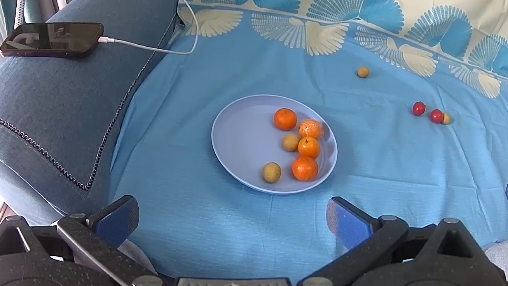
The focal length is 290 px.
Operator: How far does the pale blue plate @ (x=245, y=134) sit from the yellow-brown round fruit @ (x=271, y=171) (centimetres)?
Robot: 8.8 cm
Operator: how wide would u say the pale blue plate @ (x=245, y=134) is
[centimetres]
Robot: 19.8 cm
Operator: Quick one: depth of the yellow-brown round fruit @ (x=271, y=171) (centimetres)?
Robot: 40.3 cm
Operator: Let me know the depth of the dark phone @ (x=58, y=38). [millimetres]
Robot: 347 mm
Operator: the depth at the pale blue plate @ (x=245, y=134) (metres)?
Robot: 0.466 m
